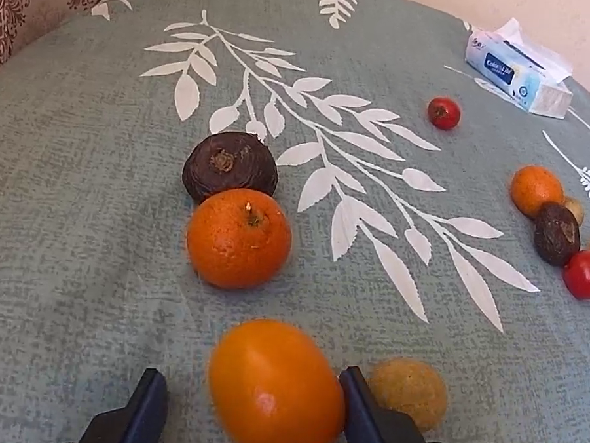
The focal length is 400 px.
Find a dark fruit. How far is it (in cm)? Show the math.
Pixel: (224, 161)
Edges: (182, 171), (274, 161)
Apparent size = sqrt((274 - 182)^2 + (171 - 161)^2) = 93 px
Physical size ≈ 4.1 cm
Distance = focal length * physical size / apparent size = 400 * 4.1 / 93 = 17.6 cm
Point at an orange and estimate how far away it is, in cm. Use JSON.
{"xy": [276, 389], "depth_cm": 9.9}
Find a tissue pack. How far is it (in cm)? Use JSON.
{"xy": [497, 57], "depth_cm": 35.8}
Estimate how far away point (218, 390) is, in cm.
10.8
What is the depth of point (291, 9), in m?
0.396
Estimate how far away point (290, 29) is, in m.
0.353
